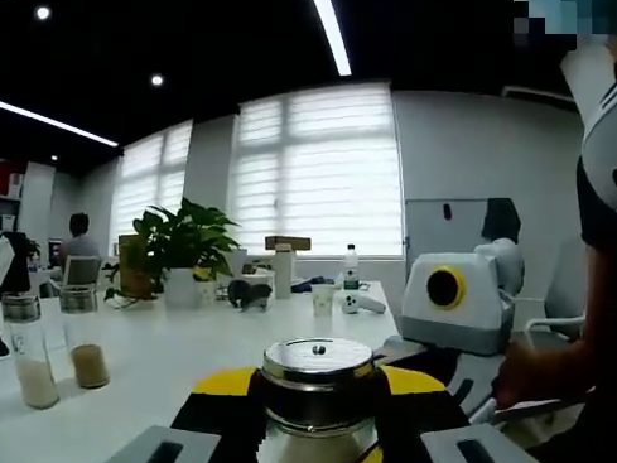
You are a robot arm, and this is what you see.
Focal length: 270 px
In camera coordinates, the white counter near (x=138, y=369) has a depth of 0.3 meters.
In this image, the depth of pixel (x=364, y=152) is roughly 2.3 meters.
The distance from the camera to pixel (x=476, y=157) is 1.9 meters.
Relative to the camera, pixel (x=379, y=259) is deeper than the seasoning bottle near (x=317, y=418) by 2.0 meters.
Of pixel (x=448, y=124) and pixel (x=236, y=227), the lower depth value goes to pixel (x=448, y=124).
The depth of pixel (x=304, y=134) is 2.5 meters.
